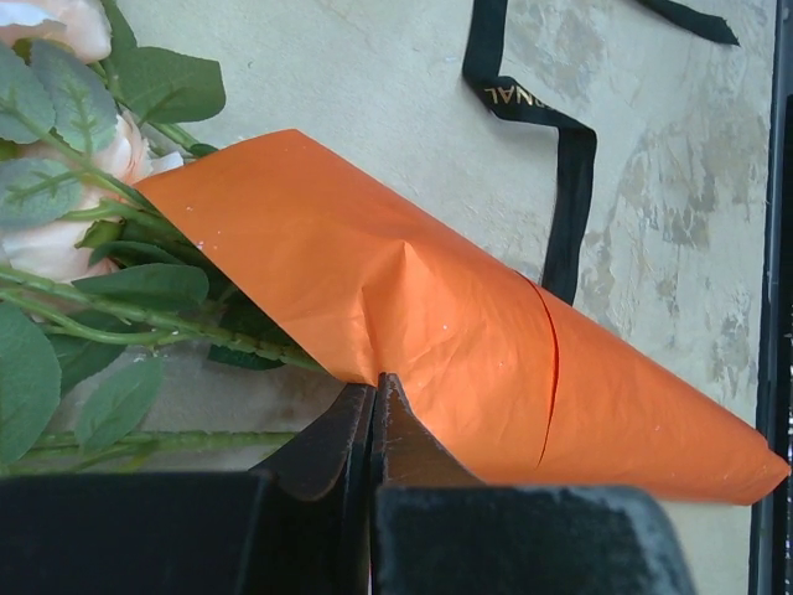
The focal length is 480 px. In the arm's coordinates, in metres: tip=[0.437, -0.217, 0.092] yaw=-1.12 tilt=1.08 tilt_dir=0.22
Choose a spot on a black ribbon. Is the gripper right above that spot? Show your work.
Black ribbon: at (502, 93)
Going straight down, the gripper lands at: (316, 385)
Gap right in the picture ≈ 0.095 m
Gap up in the picture ≈ 0.163 m
Picture right, in the arm's axes = (cos(yaw), sin(yaw)) = (cos(-1.12), sin(-1.12)) = (0.436, -0.900)
Picture up, in the arm's axes = (-sin(yaw), cos(yaw)) = (0.900, 0.436)
Move = gap right × picture right + gap up × picture up = 0.095 × (0.436, -0.900) + 0.163 × (0.900, 0.436) = (0.188, -0.014) m
Target = tip + move = (0.437, -0.217) + (0.188, -0.014) = (0.625, -0.231) m
Distance to move = √(0.188² + (-0.014)²) = 0.189 m
Lined up (within 0.02 m)? 0.189 ≥ 0.02, so no
